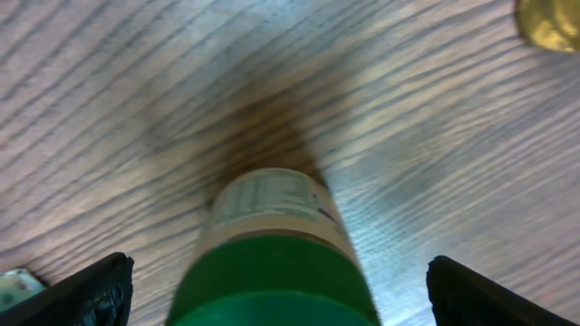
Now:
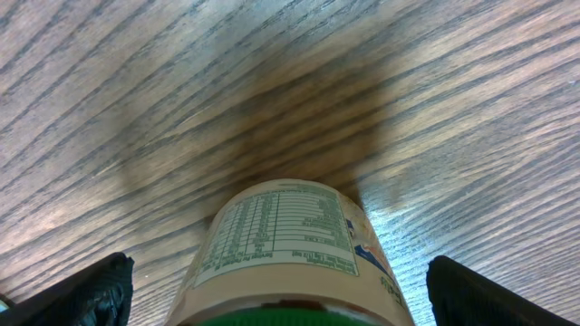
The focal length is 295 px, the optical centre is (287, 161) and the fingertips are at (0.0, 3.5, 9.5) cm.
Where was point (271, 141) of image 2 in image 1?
[259, 140]
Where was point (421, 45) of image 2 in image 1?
[366, 70]
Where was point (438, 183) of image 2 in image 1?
[383, 170]
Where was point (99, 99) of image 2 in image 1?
[125, 109]
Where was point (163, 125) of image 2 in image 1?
[176, 129]
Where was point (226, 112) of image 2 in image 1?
[223, 119]
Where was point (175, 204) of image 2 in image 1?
[184, 190]
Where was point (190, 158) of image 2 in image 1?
[196, 154]
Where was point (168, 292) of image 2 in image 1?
[176, 265]
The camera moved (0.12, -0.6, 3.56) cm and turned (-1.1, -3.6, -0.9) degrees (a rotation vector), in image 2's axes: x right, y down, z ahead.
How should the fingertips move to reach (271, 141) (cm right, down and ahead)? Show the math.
Same point in image 1: (259, 140)
Lens distortion: small
Without the rotation = (259, 140) rotated by (1.1, 3.6, 0.9) degrees = (278, 134)
Shift in x = 278 - 271 = 7 px, too small to triangulate
Estimated depth ≈ 10.7 cm
Right of the camera = (x - centre x) · depth / focal length = (271 - 287) · 10.7 / 295 = -0.6 cm
Down from the camera = (y - centre y) · depth / focal length = (141 - 161) · 10.7 / 295 = -0.7 cm
From the fingertips = (right, down, depth) - fingertips = (-0.6, -0.7, 10.7) - (0.0, 3.5, 9.5) = (-0.6, -4.2, 1.2) cm
Would the fingertips close on that exact spot? no
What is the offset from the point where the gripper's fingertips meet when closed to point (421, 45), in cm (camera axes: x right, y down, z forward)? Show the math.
Same point in image 1: (366, 70)
Lens distortion: small
Without the rotation = (366, 70) rotated by (1.1, 3.6, 0.9) degrees = (388, 63)
Shift in x = 388 - 421 = -33 px
Pixels from centre = 388 - 287 = 101 px
Depth = (focal length · move right - pixels from centre · move ahead) / shift = (295 · 0.12 - 101 · 3.56) / (-33) = (35.4 - 359.56) / (-33) = -324.16 / (-33) = 9.8 cm
Right of the camera = (x - centre x) · depth / focal length = (421 - 287) · 9.8 / 295 = 4.5 cm
Down from the camera = (y - centre y) · depth / focal length = (45 - 161) · 9.8 / 295 = -3.9 cm
From the fingertips = (right, down, depth) - fingertips = (4.5, -3.9, 9.8) - (0.0, 3.5, 9.5) = (4.5, -7.4, 0.3) cm
Would the fingertips close on that exact spot? no
